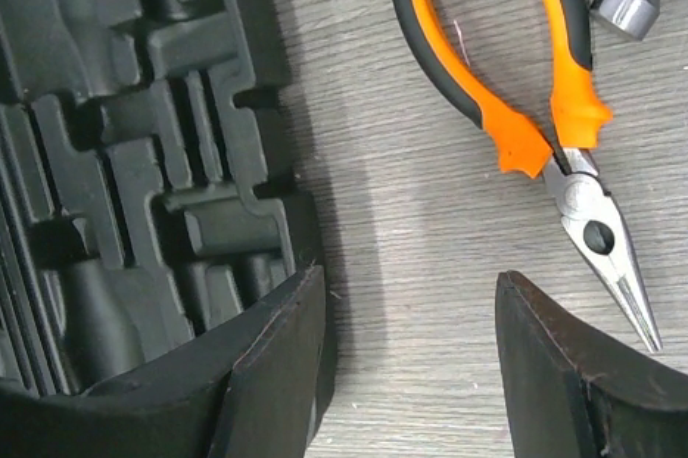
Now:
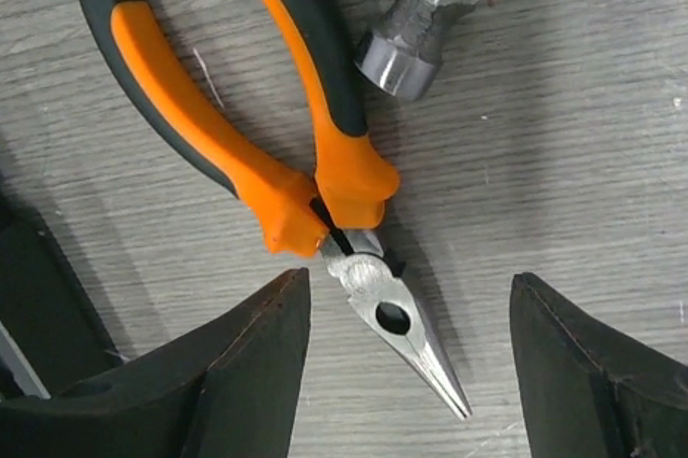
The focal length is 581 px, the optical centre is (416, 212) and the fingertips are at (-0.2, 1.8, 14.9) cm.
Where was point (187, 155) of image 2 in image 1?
[447, 87]
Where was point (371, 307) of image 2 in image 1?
[581, 225]
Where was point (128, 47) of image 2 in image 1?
[420, 4]
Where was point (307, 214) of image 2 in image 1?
[536, 138]
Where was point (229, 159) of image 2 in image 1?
[480, 89]
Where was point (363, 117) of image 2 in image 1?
[590, 57]
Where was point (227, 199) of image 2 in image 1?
[458, 143]
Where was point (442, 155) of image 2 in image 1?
[647, 101]
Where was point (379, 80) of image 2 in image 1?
[612, 17]
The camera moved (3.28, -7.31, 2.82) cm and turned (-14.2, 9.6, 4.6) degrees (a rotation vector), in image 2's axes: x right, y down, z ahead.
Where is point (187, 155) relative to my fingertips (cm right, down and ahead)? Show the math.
In image 1: (447, 87)
Lens distortion: small
Without the rotation = (447, 87) rotated by (14.2, -9.6, -4.6) degrees = (330, -76)
Shift in y = -76 − 155 = -231 px
Pixels from centre = -76 − 212 = -288 px
Depth = (focal length × move down − pixels from centre × move ahead) ÷ shift = (581 × (-7.31) − (-288) × 2.82) ÷ (-231) = (-4247.11 − (-812.16)) ÷ (-231) = -3434.95 ÷ (-231) = 14.9 cm
Right of the camera = (x − centre x) × depth ÷ focal length = (187 − 416) × 14.9 ÷ 581 = -5.9 cm
Down from the camera = (y − centre y) × depth ÷ focal length = (155 − 212) × 14.9 ÷ 581 = -1.5 cm
Offset = (right, down, depth) − fingertips = (-5.9, -1.5, 14.9) − (-0.2, 1.8, 14.9) = (-5.7, -3.3, 0.0) cm
Between the fingers? no
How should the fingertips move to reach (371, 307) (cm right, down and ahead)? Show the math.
In image 1: (581, 225)
Lens distortion: small
Without the rotation = (581, 225) rotated by (14.2, -9.6, -4.6) degrees = (477, 71)
Shift in y = 71 − 307 = -236 px
Pixels from centre = 71 − 212 = -141 px
Depth = (focal length × move down − pixels from centre × move ahead) ÷ shift = (581 × (-7.31) − (-141) × 2.82) ÷ (-236) = (-4247.11 − (-397.62)) ÷ (-236) = -3849.49 ÷ (-236) = 16.3 cm
Right of the camera = (x − centre x) × depth ÷ focal length = (371 − 416) × 16.3 ÷ 581 = -1.3 cm
Down from the camera = (y − centre y) × depth ÷ focal length = (307 − 212) × 16.3 ÷ 581 = 2.7 cm
Offset = (right, down, depth) − fingertips = (-1.3, 2.7, 16.3) − (-0.2, 1.8, 14.9) = (-1.1, 0.9, 1.4) cm
Between the fingers? maybe
